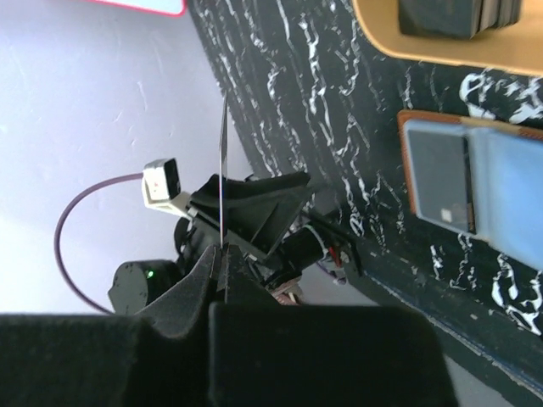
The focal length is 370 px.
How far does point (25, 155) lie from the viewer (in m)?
0.675

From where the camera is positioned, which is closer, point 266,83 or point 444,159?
point 444,159

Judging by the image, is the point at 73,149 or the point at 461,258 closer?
the point at 461,258

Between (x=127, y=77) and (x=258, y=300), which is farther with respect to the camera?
(x=127, y=77)

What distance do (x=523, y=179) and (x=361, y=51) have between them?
6.63 inches

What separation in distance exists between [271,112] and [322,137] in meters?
0.132

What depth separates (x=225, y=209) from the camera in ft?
1.228

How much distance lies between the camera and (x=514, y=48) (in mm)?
194

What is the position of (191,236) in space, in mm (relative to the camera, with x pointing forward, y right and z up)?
(423, -94, -39)

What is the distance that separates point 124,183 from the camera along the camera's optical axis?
0.769m

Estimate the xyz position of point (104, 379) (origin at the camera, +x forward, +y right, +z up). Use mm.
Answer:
(30, -14, -15)

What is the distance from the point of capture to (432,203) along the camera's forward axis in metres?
0.327

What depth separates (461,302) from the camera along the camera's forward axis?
0.386 m

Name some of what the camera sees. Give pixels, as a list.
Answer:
- card (222, 170)

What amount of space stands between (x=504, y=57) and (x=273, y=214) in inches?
9.36

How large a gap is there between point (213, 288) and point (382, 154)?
31.8 cm

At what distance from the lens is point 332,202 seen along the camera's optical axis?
1.769 feet

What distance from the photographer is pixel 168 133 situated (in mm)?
781
